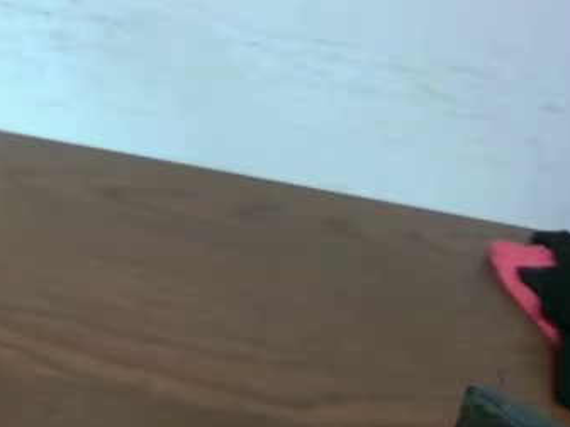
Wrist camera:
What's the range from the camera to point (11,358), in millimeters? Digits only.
305

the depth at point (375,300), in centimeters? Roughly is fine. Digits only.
46

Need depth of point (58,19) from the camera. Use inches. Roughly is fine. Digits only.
21

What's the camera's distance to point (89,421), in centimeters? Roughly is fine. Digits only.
28

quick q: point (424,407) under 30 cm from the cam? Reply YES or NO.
NO

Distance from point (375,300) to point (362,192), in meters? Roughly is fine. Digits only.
0.18

